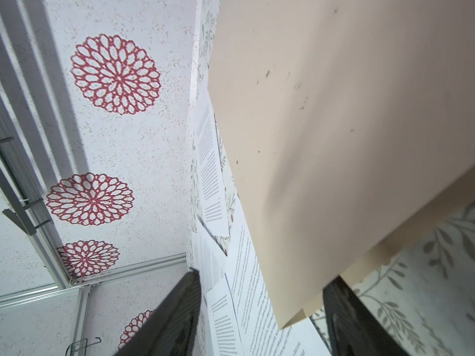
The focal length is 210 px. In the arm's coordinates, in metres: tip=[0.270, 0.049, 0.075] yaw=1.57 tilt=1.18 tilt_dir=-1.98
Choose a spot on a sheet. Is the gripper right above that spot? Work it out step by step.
Sheet: pixel (296, 341)
Going straight down, the gripper lands at: (359, 254)
Gap right in the image ≈ -0.059 m
Gap up in the image ≈ -0.100 m
Image right, in the arm's axes = (cos(yaw), sin(yaw)) = (cos(1.57), sin(1.57)) = (0.001, 1.000)
Image up, in the arm's axes = (-sin(yaw), cos(yaw)) = (-1.000, 0.001)
Move = gap right × image right + gap up × image up = -0.059 × (0.001, 1.000) + (-0.100) × (-1.000, 0.001) = (0.100, -0.059) m
Target = tip + move = (0.270, 0.049) + (0.100, -0.059) = (0.370, -0.010) m
Length of the move = √(0.100² + (-0.059)²) = 0.116 m
Lined up (within 0.02 m)? 0.116 ≥ 0.02, so no
